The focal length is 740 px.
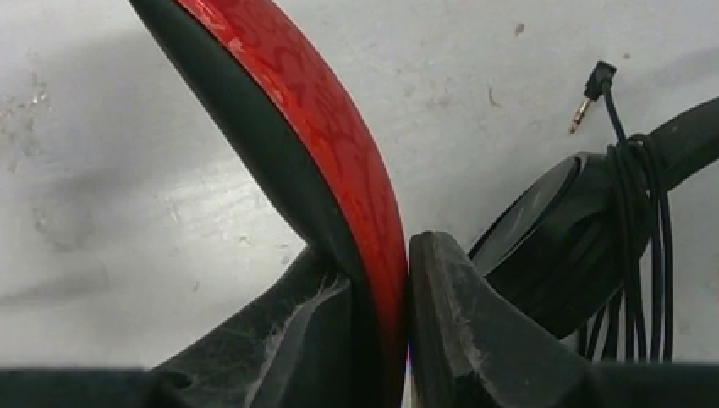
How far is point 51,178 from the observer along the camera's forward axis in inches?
11.65

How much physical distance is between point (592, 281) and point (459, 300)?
0.13 meters

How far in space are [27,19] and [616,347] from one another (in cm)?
25.1

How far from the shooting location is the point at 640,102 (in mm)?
278

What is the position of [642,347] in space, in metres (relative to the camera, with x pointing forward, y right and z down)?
(0.217, 0.084, 0.043)

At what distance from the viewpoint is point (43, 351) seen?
299 millimetres

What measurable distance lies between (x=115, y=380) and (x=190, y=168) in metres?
0.26

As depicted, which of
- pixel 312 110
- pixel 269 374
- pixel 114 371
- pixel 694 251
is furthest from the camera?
pixel 694 251

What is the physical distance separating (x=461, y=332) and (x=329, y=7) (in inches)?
8.56

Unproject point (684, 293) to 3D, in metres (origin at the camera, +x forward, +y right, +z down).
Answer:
(0.279, 0.125, 0.035)

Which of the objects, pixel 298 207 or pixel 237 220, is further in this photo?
pixel 237 220

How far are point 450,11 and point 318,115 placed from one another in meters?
0.18

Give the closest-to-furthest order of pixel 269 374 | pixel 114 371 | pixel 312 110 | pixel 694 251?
pixel 114 371, pixel 269 374, pixel 312 110, pixel 694 251

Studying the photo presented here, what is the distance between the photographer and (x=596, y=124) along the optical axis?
28.0 centimetres

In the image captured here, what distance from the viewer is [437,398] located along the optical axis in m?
0.08

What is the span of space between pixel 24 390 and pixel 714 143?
21.9 cm

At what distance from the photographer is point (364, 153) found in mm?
119

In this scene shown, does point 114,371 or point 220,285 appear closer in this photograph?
point 114,371

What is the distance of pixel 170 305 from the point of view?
0.965 feet

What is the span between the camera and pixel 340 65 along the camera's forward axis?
0.29 meters

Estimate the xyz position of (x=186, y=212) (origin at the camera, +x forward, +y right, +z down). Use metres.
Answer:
(0.292, -0.067, 0.003)

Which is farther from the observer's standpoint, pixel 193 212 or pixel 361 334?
pixel 193 212

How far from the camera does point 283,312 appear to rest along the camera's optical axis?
0.321 feet
